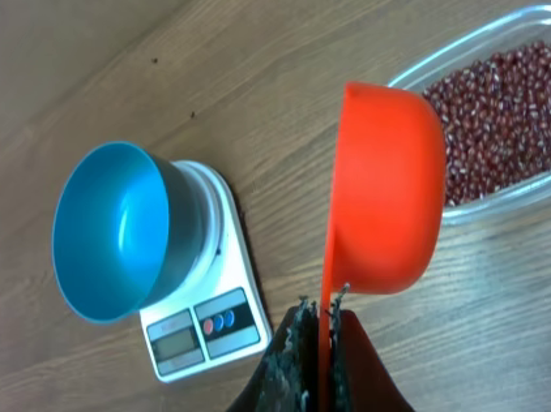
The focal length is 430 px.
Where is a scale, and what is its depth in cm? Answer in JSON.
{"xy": [206, 327], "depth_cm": 42.4}
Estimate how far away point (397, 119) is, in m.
0.096
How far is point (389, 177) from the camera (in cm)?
9.1
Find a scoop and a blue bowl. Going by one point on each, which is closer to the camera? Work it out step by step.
Scoop: pixel (389, 168), depth ≈ 9.1 cm
Blue bowl: pixel (128, 235), depth ≈ 46.3 cm
Compare the depths: 9.1 < 46.3
Closer: scoop
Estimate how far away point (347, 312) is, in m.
0.090
